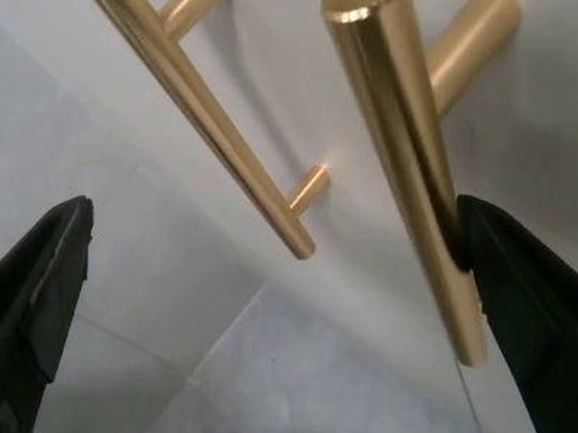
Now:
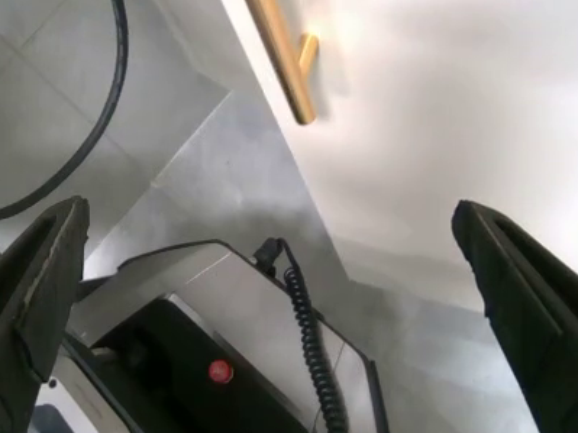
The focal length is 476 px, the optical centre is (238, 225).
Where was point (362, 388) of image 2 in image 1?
out of view
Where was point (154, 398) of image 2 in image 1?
out of view
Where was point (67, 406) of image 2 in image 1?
out of view
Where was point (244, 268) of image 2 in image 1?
out of view
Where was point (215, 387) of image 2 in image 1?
out of view
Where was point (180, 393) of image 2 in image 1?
out of view
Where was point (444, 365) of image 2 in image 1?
out of view
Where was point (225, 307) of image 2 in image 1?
out of view
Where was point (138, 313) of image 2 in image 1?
out of view
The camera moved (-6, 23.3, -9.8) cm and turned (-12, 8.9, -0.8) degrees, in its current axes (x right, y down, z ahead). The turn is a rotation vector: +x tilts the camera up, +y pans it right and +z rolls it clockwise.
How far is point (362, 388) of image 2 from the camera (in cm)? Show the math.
Same point in image 1: out of view, so can't triangulate
Estimated depth ≈ 65.5 cm
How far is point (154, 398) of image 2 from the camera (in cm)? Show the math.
Same point in image 1: out of view, so can't triangulate
Estimated depth ≈ 67.2 cm
